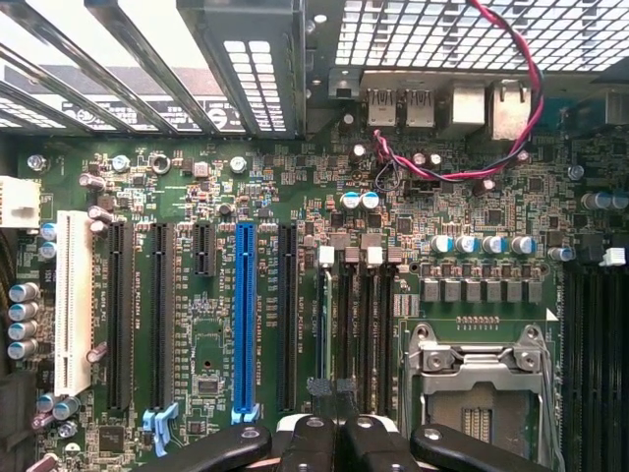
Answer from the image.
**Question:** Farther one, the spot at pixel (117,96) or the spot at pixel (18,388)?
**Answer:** The spot at pixel (18,388).

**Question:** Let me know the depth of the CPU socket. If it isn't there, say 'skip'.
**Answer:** About 18.7 cm.

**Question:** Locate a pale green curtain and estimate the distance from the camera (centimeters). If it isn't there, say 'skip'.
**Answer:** skip

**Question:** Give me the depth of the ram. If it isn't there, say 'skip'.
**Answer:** About 19.0 cm.

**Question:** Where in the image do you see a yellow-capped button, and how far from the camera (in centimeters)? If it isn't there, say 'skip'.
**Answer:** skip

